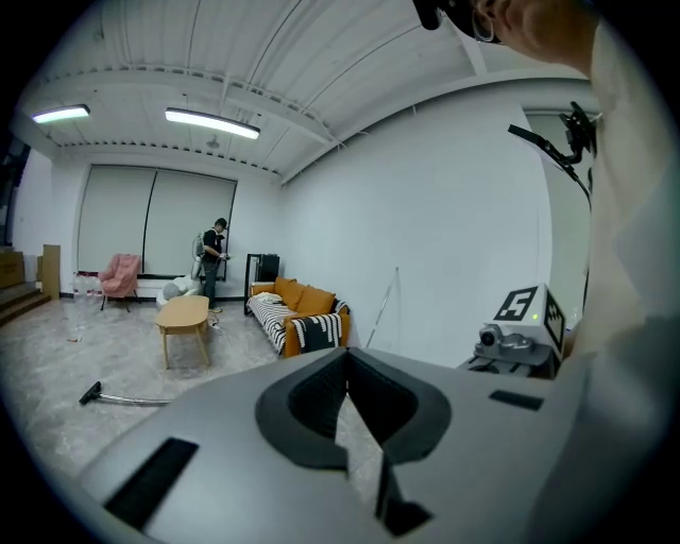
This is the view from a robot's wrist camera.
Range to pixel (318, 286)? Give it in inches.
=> about 86.8 inches
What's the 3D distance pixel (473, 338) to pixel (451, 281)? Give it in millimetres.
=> about 434 millimetres
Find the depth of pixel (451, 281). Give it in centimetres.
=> about 102.6 centimetres
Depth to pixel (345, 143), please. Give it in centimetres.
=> about 190.1 centimetres
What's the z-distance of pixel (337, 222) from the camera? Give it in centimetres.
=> about 196.2 centimetres
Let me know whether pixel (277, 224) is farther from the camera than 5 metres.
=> no
